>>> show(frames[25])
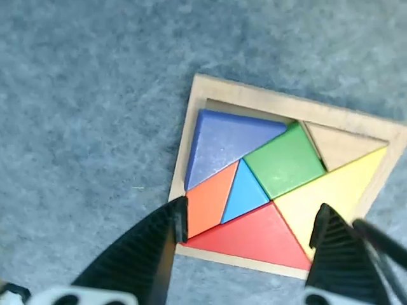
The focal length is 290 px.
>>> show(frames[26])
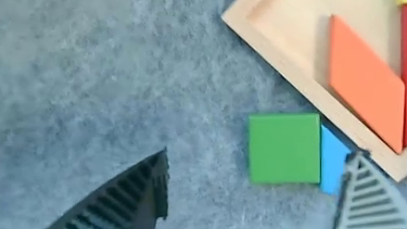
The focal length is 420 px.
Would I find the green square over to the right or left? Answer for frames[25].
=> right
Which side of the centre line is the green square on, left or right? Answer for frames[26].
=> right
